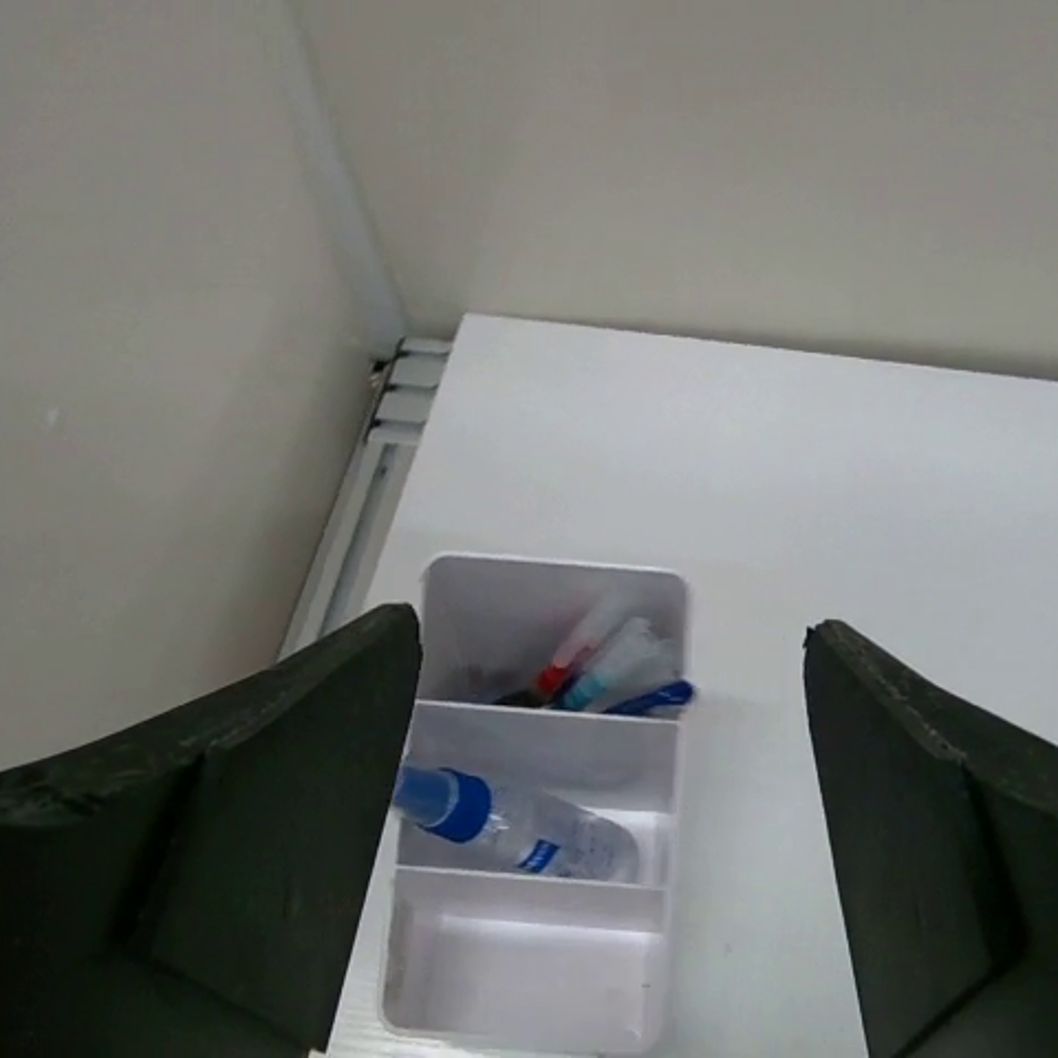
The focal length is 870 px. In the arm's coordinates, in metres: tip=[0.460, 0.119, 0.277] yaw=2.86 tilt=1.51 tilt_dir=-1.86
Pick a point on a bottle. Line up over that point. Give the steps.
Bottle: at (512, 821)
Where the gripper would land: (607, 901)
Offset right in the picture ≈ -0.034 m
Offset up in the picture ≈ 0.023 m
Picture right, in the arm's axes = (cos(yaw), sin(yaw)) = (cos(2.86), sin(2.86)) = (-0.961, 0.278)
Picture up, in the arm's axes = (-sin(yaw), cos(yaw)) = (-0.278, -0.961)
Move = offset right * picture right + offset up * picture up = -0.034 * (-0.961, 0.278) + 0.023 * (-0.278, -0.961) = (0.026, -0.032) m
Goal = tip + move = (0.460, 0.119) + (0.026, -0.032) = (0.486, 0.087) m
Distance to move = sqrt(0.026^2 + (-0.032)^2) = 0.041 m
Lined up before moving (within 0.02 m)? 0.041 >= 0.02, so no
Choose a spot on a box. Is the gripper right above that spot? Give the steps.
Box: at (554, 580)
Where the gripper would land: (607, 901)
Offset right in the picture ≈ -0.021 m
Offset up in the picture ≈ 0.095 m
Picture right, in the arm's axes = (cos(yaw), sin(yaw)) = (cos(2.86), sin(2.86)) = (-0.961, 0.278)
Picture up, in the arm's axes = (-sin(yaw), cos(yaw)) = (-0.278, -0.961)
Move = offset right * picture right + offset up * picture up = -0.021 * (-0.961, 0.278) + 0.095 * (-0.278, -0.961) = (-0.006, -0.097) m
Goal = tip + move = (0.460, 0.119) + (-0.006, -0.097) = (0.454, 0.022) m
Distance to move = sqrt((-0.006)^2 + (-0.097)^2) = 0.097 m
Lined up (within 0.02 m)? 0.097 >= 0.02, so no
